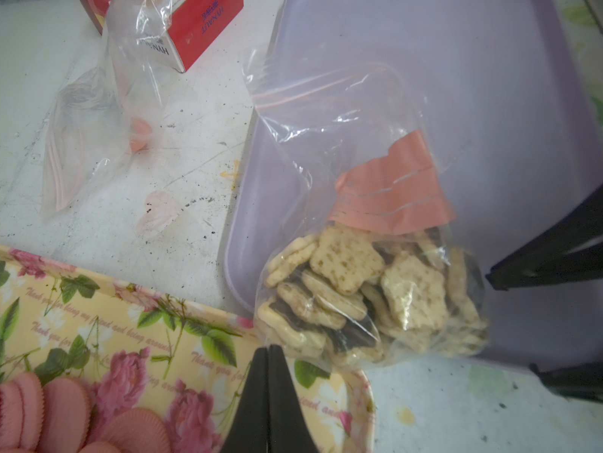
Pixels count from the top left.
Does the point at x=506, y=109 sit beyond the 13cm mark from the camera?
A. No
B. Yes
B. Yes
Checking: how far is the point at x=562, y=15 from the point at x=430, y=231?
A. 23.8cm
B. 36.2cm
A. 23.8cm
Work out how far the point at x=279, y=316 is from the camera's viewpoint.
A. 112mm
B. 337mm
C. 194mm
A. 112mm
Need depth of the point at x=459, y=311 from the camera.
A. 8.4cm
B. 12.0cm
B. 12.0cm
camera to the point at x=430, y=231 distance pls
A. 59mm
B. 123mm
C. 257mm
B. 123mm
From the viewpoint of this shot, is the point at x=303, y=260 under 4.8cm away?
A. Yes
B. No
B. No
